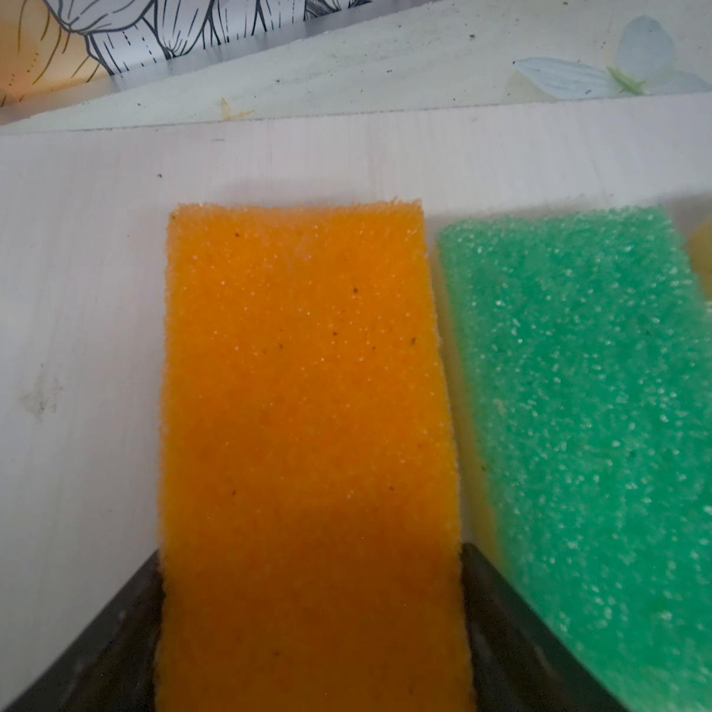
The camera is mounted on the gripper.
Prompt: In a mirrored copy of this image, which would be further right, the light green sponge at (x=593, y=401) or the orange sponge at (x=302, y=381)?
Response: the orange sponge

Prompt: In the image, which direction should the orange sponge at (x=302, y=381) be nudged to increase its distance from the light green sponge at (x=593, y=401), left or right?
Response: left

